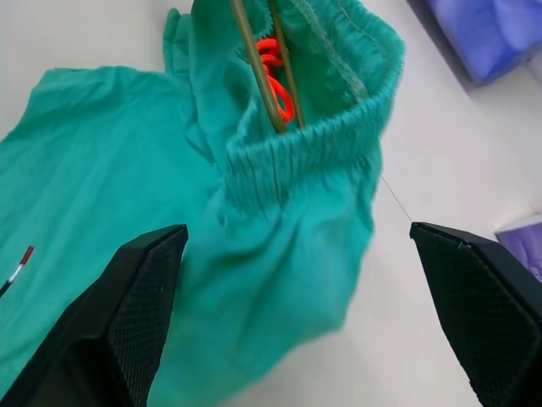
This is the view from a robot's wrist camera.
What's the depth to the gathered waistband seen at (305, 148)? Around 10.3 cm.
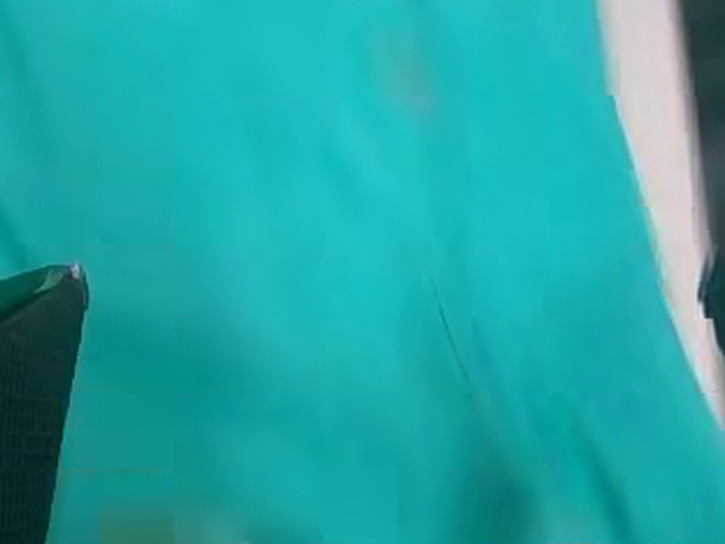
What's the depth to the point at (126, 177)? Around 15.6 cm.
